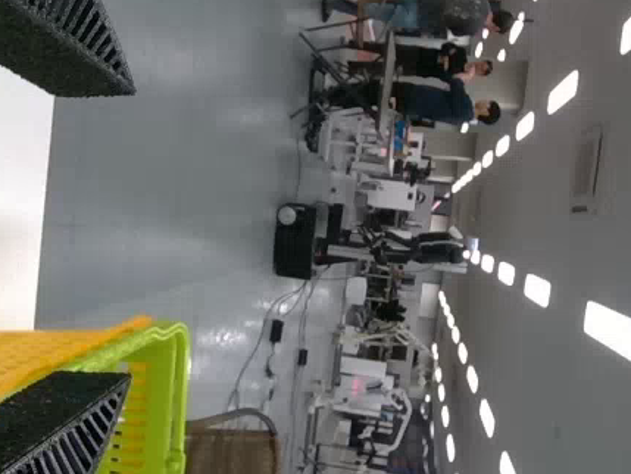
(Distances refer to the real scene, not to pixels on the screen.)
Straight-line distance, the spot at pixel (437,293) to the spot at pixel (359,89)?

13.4 ft

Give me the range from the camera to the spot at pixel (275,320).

16.4 ft

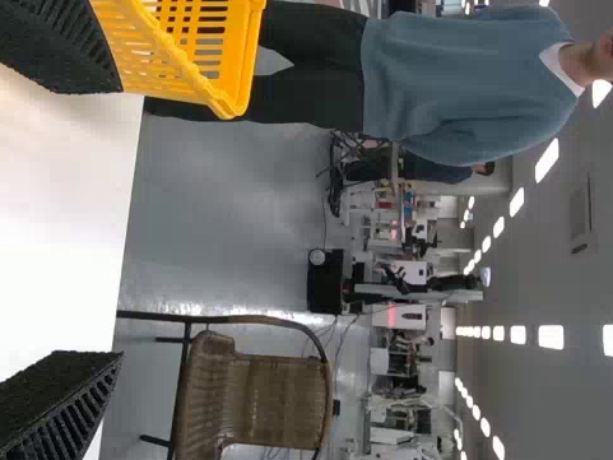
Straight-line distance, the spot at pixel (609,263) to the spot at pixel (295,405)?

12.6 ft

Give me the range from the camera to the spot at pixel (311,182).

15.4 ft

